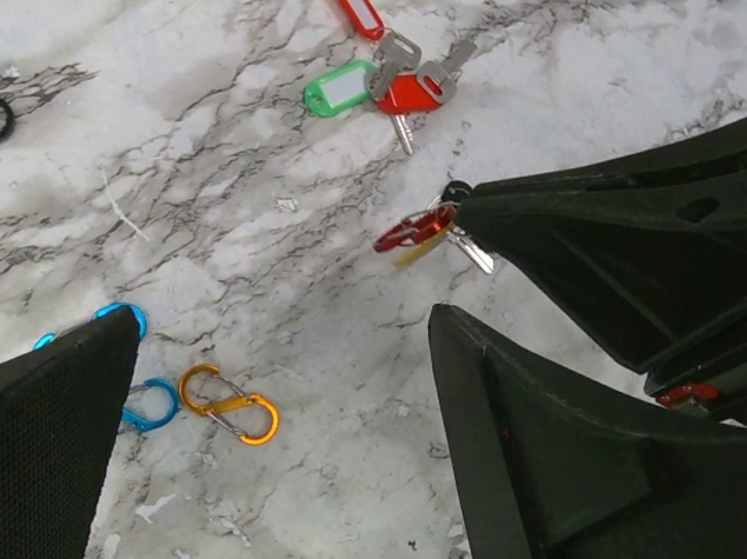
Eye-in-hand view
Q: I need to know which of the orange S-clip and the green tag is farther from the camera. Answer in JSON.
A: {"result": "green tag"}
Q: Could a parallel gripper set to 3cm close around the orange S-clip? Answer in JSON.
A: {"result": true}
Q: How much is the width of the green tag? In centimetres, please. Answer in JSON.
A: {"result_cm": 2.2}
Q: Okay, and how long is the orange S-clip? In centimetres, please. Answer in JSON.
A: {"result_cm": 5.1}
Q: What's the length of the vector from the orange S-clip at [239, 400] to the green tag at [330, 94]? In centimetres, please. Answer in JSON.
A: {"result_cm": 16.8}
